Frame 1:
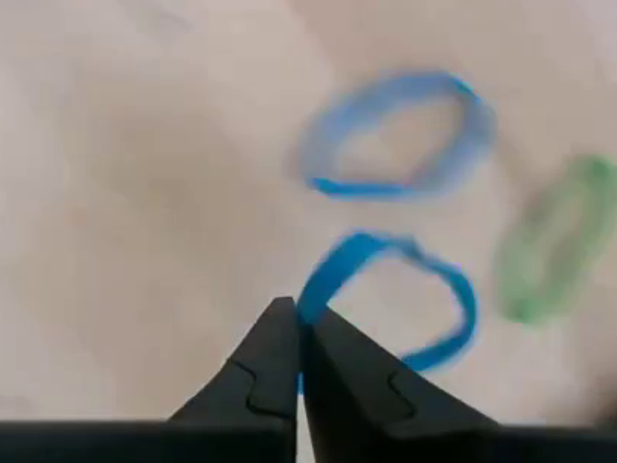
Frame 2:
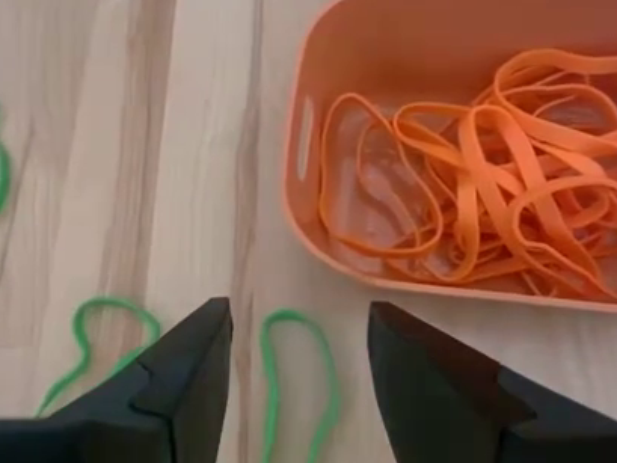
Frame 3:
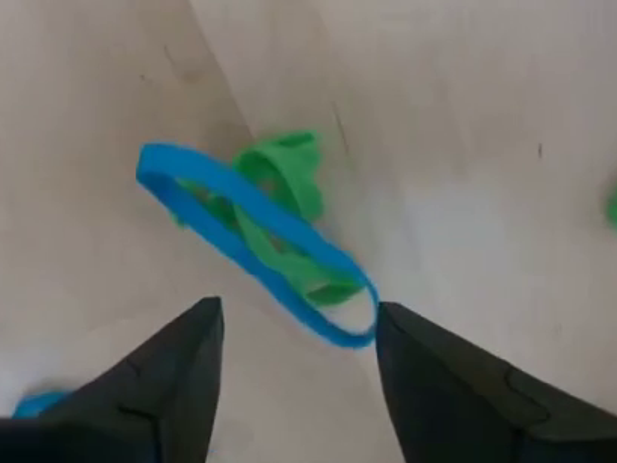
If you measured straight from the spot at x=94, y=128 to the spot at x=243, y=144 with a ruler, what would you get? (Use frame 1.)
about 5.3 centimetres

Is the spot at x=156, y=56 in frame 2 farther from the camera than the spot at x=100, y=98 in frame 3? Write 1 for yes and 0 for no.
1

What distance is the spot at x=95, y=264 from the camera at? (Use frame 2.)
about 21.0 centimetres

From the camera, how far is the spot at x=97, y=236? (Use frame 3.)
about 13.1 centimetres

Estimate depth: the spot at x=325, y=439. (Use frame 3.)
about 16.9 centimetres

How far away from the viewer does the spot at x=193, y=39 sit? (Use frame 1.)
about 16.6 centimetres

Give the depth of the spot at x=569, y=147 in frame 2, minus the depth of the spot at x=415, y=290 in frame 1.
-3.8 centimetres

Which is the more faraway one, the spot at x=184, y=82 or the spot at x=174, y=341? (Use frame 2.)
the spot at x=184, y=82

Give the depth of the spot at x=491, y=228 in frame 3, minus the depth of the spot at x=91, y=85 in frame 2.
-10.1 centimetres

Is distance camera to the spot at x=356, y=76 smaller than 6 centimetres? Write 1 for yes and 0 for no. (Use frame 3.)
0

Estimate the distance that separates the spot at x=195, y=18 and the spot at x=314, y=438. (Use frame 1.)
about 13.9 centimetres

